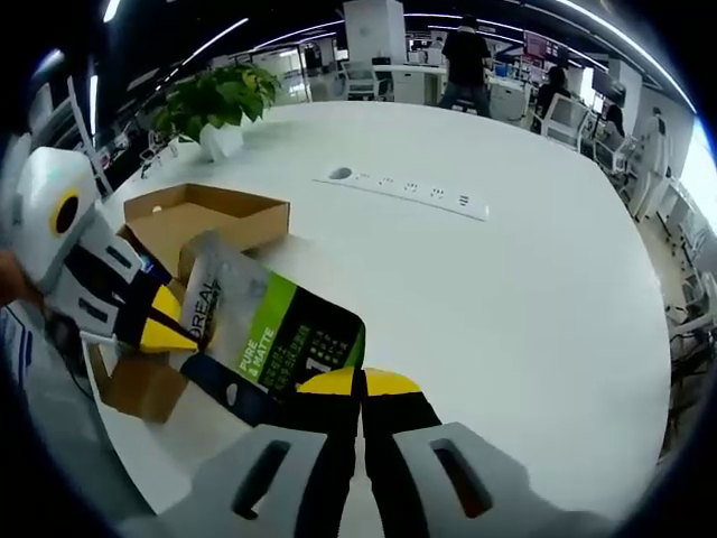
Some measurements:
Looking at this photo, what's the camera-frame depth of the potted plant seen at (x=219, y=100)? Approximately 410 millimeters.
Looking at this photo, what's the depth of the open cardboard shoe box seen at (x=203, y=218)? Approximately 308 millimeters.
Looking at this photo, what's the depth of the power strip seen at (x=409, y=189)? Approximately 345 millimeters.
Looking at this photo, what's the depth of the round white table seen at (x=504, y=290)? Approximately 219 millimeters.
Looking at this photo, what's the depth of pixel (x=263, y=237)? Approximately 248 millimeters.
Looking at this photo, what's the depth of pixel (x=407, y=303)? Approximately 226 millimeters.
